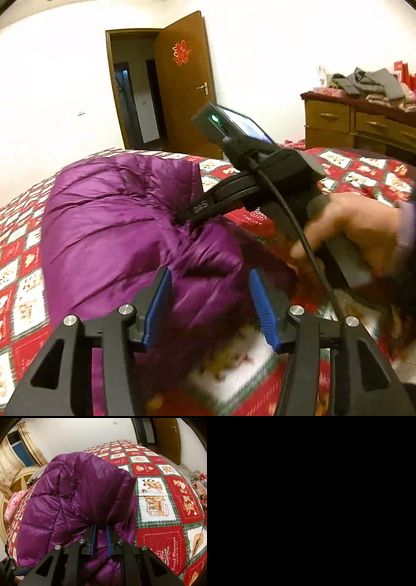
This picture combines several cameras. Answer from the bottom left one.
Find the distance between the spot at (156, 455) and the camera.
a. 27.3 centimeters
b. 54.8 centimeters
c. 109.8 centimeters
a.

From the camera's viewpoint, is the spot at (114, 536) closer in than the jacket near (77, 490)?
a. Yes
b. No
a.

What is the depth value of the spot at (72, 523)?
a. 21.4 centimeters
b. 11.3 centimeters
b.

